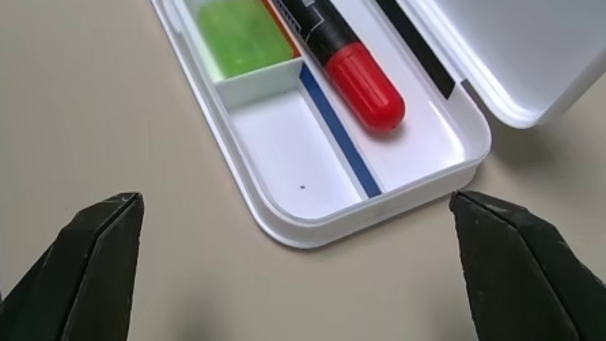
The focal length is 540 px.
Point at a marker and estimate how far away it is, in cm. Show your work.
Location: (360, 79)
Edges: (295, 29), (330, 3)
Apparent size = √((330 - 295)² + (29 - 3)²) = 44 px
Actual size ≈ 1.6 cm
Distance from the camera = focal length · actual size / apparent size = 540 · 1.6 / 44 = 19.6 cm
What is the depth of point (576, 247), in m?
0.176
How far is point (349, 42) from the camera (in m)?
0.193
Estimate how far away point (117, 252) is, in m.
0.103
